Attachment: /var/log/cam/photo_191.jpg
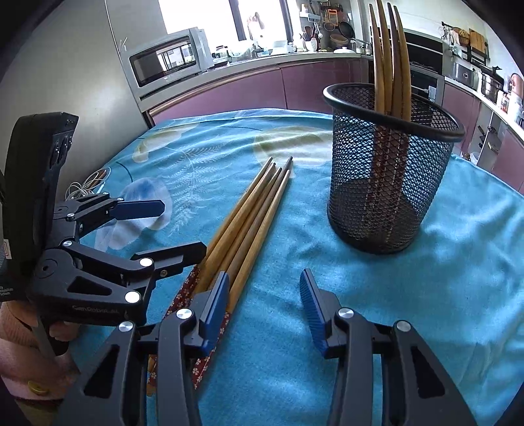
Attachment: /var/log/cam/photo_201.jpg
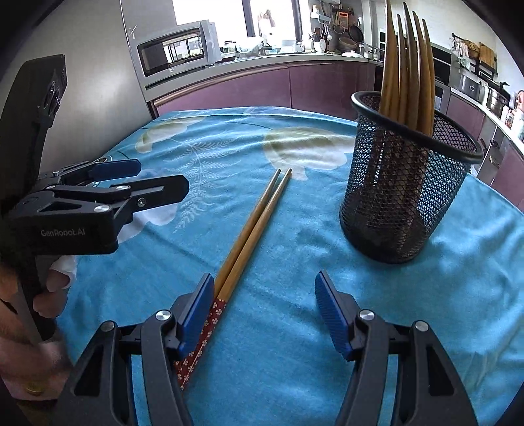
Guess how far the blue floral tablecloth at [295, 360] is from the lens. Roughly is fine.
10 cm
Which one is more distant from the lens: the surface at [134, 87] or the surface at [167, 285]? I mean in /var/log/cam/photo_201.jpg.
the surface at [134, 87]
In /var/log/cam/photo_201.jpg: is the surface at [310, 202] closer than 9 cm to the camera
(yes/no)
no
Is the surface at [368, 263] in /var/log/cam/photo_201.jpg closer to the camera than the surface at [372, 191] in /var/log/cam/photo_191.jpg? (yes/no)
no
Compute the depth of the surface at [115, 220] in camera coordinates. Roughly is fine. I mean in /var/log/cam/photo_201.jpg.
7 cm
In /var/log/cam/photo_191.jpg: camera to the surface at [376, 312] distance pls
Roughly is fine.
10 cm
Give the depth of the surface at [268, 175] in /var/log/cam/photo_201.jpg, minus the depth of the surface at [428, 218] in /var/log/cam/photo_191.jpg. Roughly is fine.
7 cm
